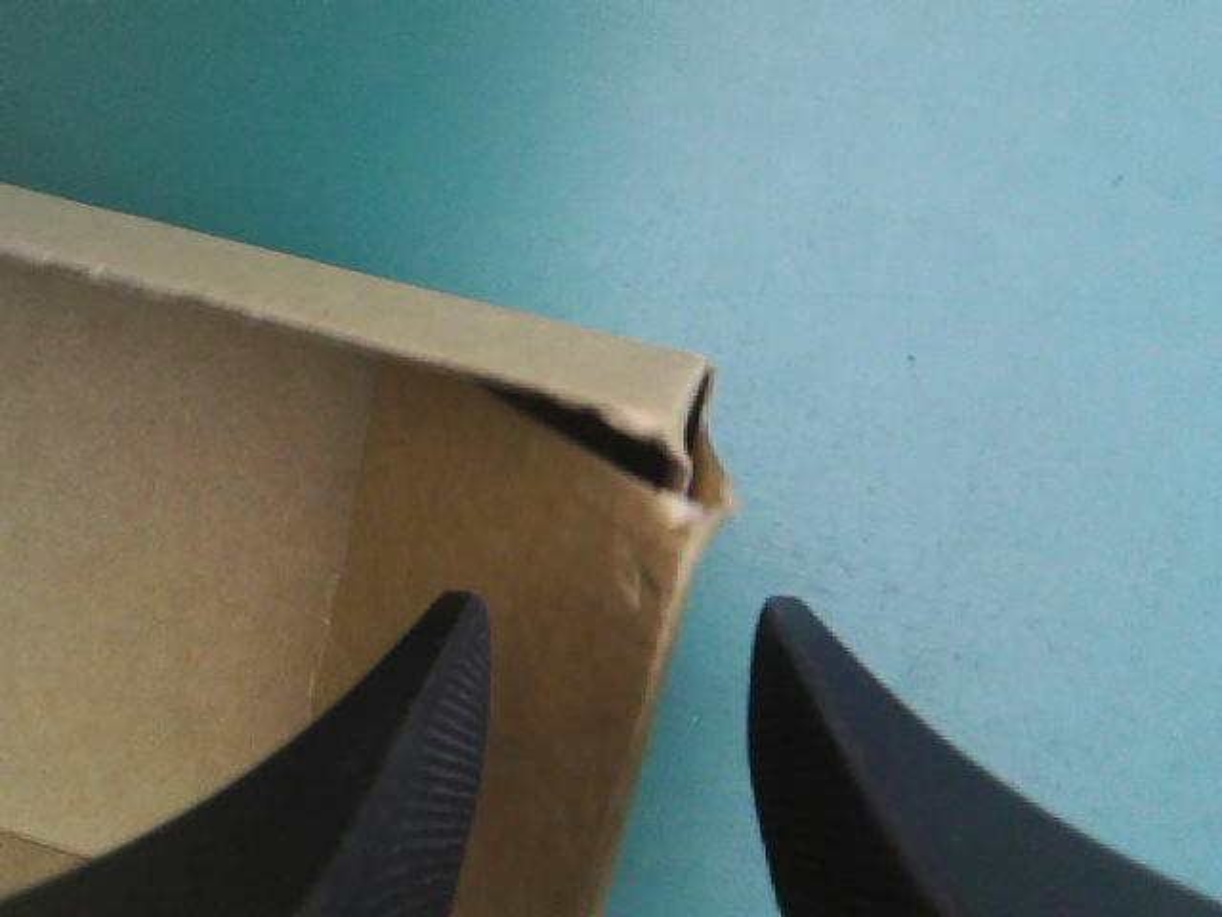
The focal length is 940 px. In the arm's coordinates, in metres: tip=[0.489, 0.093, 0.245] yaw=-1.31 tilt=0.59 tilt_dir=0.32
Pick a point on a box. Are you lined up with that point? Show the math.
Box: at (264, 449)
Where the gripper would land: (628, 645)
Error right in the picture ≈ -0.105 m
Error up in the picture ≈ 0.053 m
Picture right, in the arm's axes = (cos(yaw), sin(yaw)) = (cos(-1.31), sin(-1.31)) = (0.258, -0.966)
Picture up, in the arm's axes = (-sin(yaw), cos(yaw)) = (0.966, 0.258)
Move = error right × picture right + error up × picture up = -0.105 × (0.258, -0.966) + 0.053 × (0.966, 0.258) = (0.024, 0.115) m
Goal = tip + move = (0.489, 0.093) + (0.024, 0.115) = (0.513, 0.208) m
Distance to move = √(0.024² + 0.115²) = 0.117 m
Lined up (within 0.02 m)? 0.117 ≥ 0.02, so no
